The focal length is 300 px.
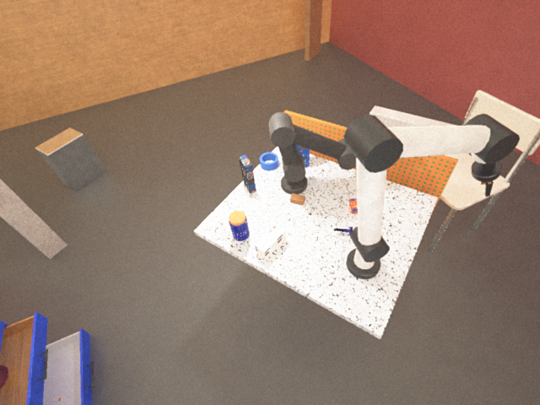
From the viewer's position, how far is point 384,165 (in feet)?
2.395

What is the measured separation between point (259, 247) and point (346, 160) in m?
0.569

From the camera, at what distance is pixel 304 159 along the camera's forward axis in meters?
1.585

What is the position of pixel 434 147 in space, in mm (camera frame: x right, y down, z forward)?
(413, -139, 762)

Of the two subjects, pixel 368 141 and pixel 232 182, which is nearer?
pixel 368 141

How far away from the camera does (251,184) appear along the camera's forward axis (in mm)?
1488

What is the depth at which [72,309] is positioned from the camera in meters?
1.942

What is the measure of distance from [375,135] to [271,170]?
38.30 inches

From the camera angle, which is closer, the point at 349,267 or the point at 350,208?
the point at 349,267

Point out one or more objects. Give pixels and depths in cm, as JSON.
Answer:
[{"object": "jar", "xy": [239, 225], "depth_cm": 125.5}, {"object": "box", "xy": [270, 241], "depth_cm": 125.3}]

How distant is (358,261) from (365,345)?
782mm

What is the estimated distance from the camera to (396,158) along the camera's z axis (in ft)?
2.372

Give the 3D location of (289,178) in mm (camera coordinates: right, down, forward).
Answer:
(94, -114, 1429)

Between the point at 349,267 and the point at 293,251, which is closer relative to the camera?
the point at 349,267

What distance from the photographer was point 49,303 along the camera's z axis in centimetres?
198.2

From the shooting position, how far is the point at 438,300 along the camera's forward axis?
1.799 m

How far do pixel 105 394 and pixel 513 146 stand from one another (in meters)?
2.081

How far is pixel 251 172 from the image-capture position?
56.43 inches
